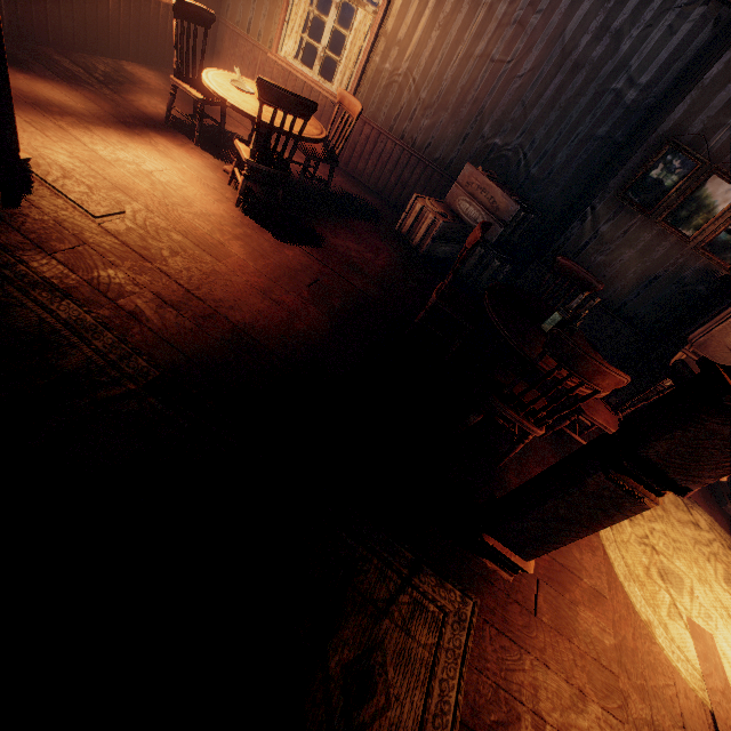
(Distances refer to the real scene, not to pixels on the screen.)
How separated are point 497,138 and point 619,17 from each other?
67.1 inches

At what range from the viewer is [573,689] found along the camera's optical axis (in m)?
2.09

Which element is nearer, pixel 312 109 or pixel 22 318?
pixel 22 318

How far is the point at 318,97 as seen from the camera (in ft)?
19.9

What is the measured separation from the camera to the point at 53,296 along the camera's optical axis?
2.22 meters

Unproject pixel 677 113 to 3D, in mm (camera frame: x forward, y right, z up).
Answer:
(3684, 3148, 2538)

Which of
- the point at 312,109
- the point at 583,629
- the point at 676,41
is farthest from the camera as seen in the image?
the point at 676,41

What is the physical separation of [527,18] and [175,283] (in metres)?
5.52

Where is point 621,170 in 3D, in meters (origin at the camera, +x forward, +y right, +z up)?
(4.07, 2.85, 2.17)

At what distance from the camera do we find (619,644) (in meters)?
2.43

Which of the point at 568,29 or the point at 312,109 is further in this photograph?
the point at 568,29

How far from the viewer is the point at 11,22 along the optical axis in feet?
13.3

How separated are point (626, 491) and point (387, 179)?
5.95 meters

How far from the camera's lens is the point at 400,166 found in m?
6.08

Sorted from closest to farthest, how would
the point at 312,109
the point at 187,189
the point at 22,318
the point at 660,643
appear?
the point at 22,318
the point at 660,643
the point at 312,109
the point at 187,189

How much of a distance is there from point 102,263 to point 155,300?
0.47 metres

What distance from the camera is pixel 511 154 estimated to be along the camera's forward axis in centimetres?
544

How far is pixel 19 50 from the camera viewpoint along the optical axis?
4.08 m

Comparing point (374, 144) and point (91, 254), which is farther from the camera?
point (374, 144)

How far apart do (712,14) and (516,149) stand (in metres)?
2.22

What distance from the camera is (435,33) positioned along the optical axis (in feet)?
16.8

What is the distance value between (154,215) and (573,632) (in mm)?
4491

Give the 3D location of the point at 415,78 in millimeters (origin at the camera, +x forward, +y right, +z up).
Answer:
(5445, 740, 4280)
